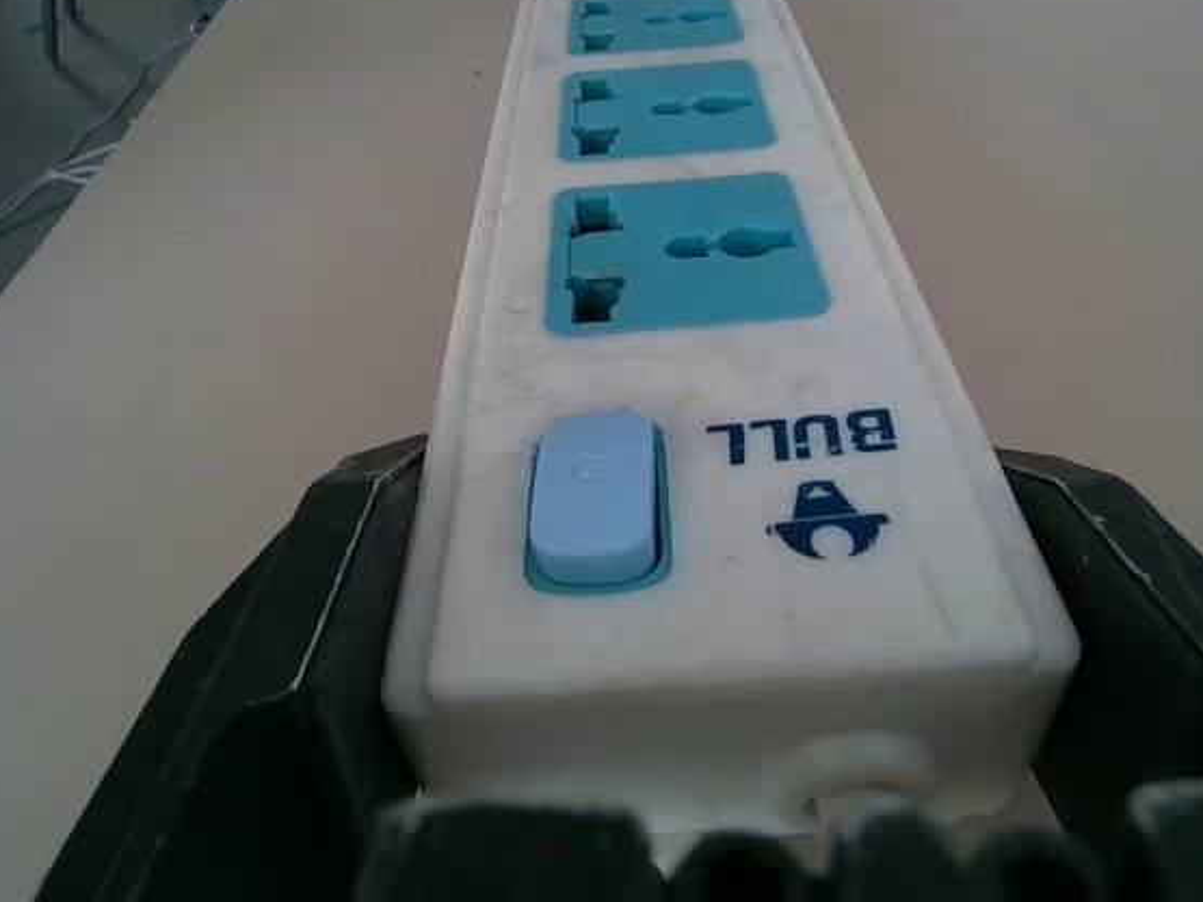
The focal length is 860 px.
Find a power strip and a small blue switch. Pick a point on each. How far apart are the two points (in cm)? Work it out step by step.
Power strip: at (730, 582), depth: about 7.2 cm
Small blue switch: at (593, 500), depth: about 7.4 cm
Offset in the image plane: about 1.3 cm
Depth offset = 7.4 - 7.2 = 0.2 cm
Total distance = sqrt(offset in the image plane^2 + depth offset^2) = sqrt(1.3^2 + 0.2^2) = 1.3 cm
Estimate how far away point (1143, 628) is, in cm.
6.2
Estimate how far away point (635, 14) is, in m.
0.174
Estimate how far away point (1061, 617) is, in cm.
6.7
